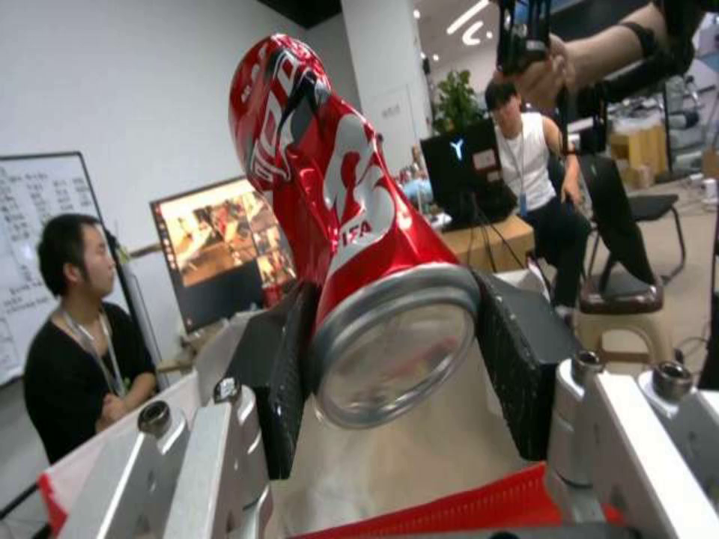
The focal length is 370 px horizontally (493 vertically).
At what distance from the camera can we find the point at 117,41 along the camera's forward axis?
2.850 meters

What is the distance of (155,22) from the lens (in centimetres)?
320.8

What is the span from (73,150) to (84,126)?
0.773 feet

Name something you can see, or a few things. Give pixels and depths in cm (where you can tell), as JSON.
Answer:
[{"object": "table", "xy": [502, 241], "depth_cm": 154.6}, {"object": "can", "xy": [389, 351]}]

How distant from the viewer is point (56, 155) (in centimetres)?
226.7

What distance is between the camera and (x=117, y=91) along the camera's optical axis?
2.788 meters

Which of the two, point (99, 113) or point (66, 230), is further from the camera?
point (99, 113)

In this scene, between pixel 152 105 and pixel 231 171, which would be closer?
pixel 152 105

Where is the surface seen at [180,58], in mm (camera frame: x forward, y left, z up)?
(3406, 1658, 1505)

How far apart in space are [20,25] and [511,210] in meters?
3.010

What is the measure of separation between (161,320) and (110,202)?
29.45 inches

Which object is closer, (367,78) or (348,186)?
(348,186)

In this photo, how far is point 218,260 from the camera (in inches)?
53.80

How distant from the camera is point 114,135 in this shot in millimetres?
2721

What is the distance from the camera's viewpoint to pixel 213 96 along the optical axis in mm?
3751

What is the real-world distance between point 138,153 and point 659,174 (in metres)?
5.228

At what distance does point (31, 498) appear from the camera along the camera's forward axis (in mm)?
2064

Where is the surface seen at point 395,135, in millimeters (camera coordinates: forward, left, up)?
(5337, -551, 1508)
